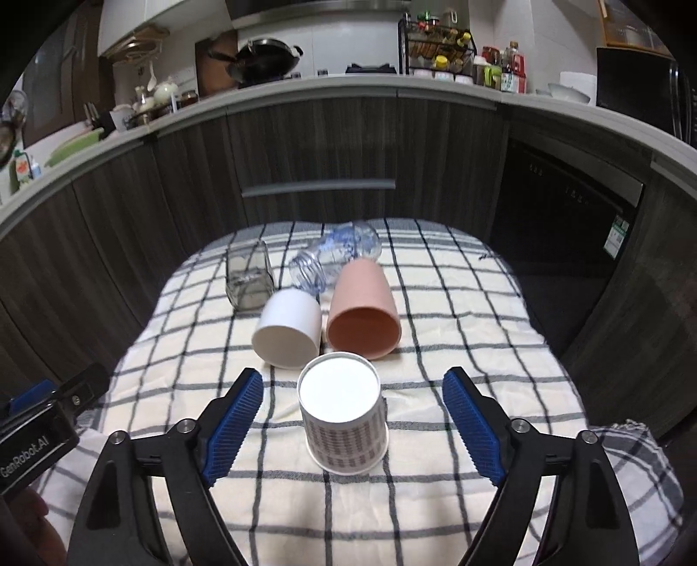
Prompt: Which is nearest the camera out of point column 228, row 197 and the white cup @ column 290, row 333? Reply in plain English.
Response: Point column 228, row 197 and the white cup @ column 290, row 333 differ in depth, and the closer of them is the white cup @ column 290, row 333.

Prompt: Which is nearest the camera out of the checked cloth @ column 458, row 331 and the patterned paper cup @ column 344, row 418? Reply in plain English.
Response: The checked cloth @ column 458, row 331 and the patterned paper cup @ column 344, row 418 differ in depth, and the closer of them is the patterned paper cup.

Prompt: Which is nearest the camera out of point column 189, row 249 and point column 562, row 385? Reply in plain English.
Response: Point column 189, row 249 and point column 562, row 385 differ in depth, and the closer of them is point column 562, row 385.

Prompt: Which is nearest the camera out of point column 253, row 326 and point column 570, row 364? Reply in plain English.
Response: Point column 253, row 326 and point column 570, row 364 differ in depth, and the closer of them is point column 253, row 326.

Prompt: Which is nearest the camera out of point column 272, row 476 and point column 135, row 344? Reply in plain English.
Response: Point column 272, row 476 and point column 135, row 344 differ in depth, and the closer of them is point column 272, row 476.

